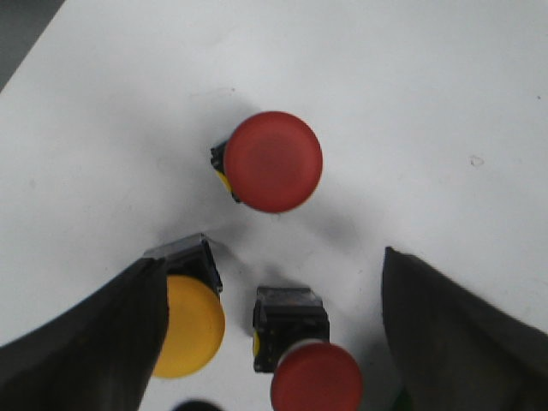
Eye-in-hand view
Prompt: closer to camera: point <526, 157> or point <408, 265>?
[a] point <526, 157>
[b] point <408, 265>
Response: b

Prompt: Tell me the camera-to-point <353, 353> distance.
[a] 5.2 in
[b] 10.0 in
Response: b

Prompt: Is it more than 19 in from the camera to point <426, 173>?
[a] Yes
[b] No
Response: b

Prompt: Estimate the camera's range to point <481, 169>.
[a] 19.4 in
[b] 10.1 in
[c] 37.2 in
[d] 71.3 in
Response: b

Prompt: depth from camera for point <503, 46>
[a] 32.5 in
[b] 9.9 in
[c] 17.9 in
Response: b

